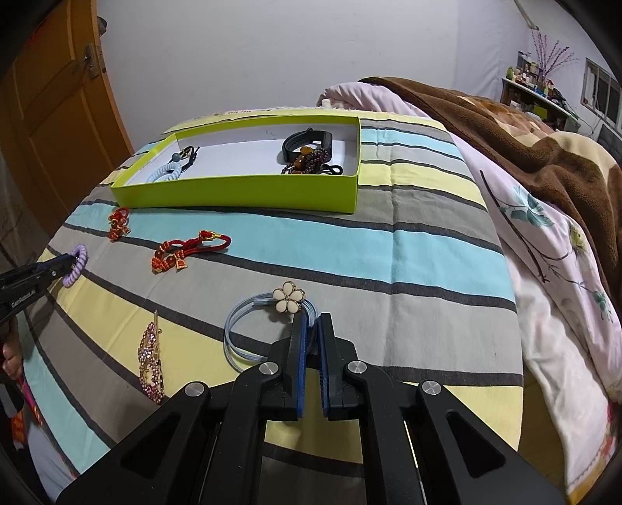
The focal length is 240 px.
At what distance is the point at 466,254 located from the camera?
0.474 ft

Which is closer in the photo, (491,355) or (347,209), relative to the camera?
(491,355)

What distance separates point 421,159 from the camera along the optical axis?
0.23 m

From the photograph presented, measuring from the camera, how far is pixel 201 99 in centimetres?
96.0

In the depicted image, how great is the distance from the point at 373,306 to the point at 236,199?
0.14 meters

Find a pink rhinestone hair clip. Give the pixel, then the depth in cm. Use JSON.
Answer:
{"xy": [150, 359], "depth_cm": 11.3}

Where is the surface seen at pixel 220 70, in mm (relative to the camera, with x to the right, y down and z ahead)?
(-453, -972, 870)

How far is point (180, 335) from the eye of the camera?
0.13m

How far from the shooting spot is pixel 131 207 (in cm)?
21.7

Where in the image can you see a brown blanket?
(525, 136)

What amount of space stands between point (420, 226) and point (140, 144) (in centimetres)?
152.5

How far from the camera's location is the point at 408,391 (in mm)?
65

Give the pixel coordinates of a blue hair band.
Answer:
(237, 323)

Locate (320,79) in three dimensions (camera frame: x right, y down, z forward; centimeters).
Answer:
(6.4, -99.8, 103.6)

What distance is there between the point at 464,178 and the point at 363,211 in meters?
0.14

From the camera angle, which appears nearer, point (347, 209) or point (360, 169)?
point (347, 209)

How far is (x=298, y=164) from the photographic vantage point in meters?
0.21

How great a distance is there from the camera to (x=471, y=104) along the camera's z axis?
1.443ft

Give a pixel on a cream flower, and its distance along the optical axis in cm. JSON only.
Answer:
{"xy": [288, 297], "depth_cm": 13.1}

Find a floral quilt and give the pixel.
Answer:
(552, 249)

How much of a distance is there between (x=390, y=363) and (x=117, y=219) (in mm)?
280

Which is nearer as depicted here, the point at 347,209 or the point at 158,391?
the point at 158,391
